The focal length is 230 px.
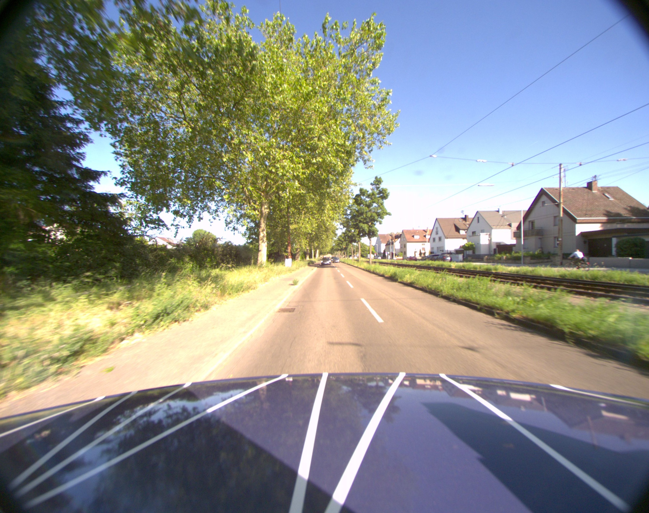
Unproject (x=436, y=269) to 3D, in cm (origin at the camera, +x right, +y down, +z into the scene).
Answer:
(1333, 130, 2740)

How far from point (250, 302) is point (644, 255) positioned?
3280 centimetres

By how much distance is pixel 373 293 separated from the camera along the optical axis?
1112 cm

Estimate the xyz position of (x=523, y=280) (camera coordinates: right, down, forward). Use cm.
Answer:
(1303, 138, 1502)

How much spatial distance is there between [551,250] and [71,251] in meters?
46.5

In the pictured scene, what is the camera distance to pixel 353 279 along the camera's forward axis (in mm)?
18383

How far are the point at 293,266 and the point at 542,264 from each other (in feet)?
100

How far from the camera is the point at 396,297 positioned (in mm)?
9757

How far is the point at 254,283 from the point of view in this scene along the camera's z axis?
1118cm

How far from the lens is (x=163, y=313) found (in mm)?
4486

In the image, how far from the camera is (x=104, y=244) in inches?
401

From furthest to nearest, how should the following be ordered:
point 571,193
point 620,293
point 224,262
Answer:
point 571,193 > point 224,262 > point 620,293

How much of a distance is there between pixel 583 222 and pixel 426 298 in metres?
33.5

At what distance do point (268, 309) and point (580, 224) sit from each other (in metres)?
39.1

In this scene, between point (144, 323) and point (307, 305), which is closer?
point (144, 323)

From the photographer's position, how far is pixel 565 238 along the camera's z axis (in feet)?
95.9

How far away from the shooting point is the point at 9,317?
16.2 ft

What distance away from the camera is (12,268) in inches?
298

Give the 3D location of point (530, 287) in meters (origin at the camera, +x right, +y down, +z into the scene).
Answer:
(10.71, 1.49, 11.89)

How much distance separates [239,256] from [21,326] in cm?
2088

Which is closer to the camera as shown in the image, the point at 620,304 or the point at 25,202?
the point at 25,202

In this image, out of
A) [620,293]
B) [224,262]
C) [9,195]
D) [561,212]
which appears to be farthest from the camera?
[561,212]
